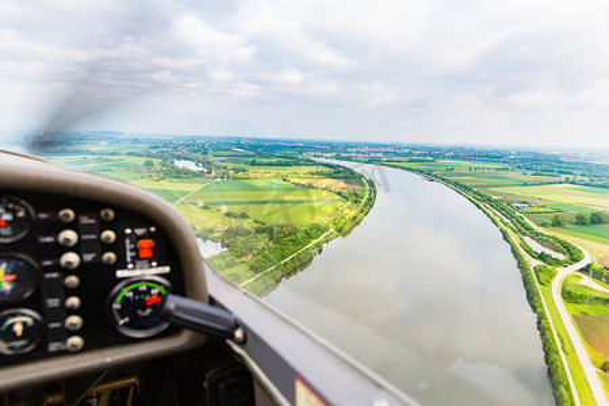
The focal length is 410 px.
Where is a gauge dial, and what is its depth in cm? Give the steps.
Pixel: (138, 306)
Edge pixels: (125, 334), (152, 278)
Span in pixels = √((152 − 125)² + (334 − 278)²) = 62 px
Physical span ≈ 7.5 cm
Depth = focal length × physical span ÷ span in pixels = 410 × 7.5 ÷ 62 = 49.6 cm
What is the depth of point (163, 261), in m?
0.50
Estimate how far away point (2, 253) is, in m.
0.43
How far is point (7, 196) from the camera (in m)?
0.43
